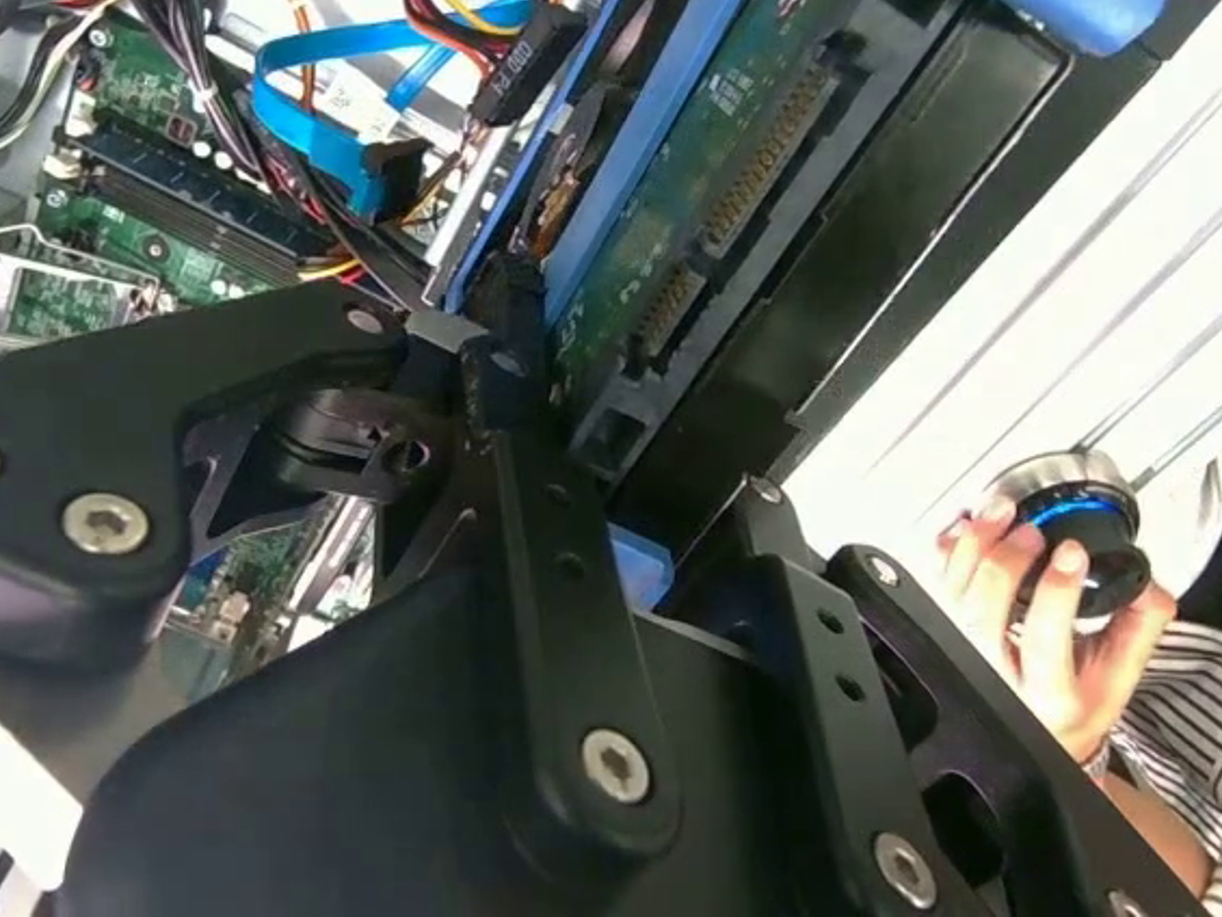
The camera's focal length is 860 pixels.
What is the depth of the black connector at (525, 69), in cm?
15.2
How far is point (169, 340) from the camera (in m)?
0.088
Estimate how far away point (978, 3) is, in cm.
8.4
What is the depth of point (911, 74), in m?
0.088
